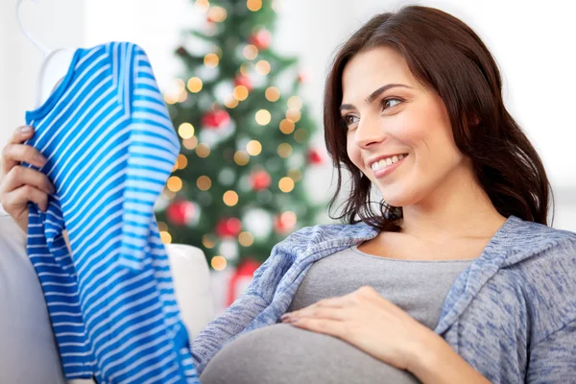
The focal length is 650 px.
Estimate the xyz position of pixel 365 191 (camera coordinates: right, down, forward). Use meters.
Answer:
(0.21, 0.00, 1.81)

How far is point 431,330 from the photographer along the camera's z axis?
1.18 metres

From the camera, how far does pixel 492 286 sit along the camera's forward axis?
124 cm

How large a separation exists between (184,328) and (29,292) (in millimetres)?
398

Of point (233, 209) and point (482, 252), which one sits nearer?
point (482, 252)

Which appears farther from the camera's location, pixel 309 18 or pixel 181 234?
pixel 309 18

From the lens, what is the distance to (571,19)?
3432 millimetres

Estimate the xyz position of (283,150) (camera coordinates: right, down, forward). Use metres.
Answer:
(-0.02, -0.24, 3.76)

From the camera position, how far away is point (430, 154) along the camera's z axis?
4.68ft

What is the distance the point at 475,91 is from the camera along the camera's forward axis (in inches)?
57.6

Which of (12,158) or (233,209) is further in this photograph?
(233,209)

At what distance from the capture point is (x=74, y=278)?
1.22m

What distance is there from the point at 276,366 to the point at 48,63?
0.68m

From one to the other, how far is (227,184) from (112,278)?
8.84 ft

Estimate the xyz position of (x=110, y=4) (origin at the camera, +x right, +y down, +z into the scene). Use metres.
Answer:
(-1.24, -1.31, 4.57)

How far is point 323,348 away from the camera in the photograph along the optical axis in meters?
1.08

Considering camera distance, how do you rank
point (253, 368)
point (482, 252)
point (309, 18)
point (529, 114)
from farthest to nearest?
point (309, 18) → point (529, 114) → point (482, 252) → point (253, 368)

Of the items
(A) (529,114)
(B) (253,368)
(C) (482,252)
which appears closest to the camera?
(B) (253,368)

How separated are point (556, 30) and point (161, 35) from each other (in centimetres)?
263

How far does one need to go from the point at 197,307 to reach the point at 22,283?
59 centimetres

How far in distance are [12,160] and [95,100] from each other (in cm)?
23

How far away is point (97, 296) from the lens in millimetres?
1082

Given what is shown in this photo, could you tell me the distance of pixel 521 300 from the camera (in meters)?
1.24
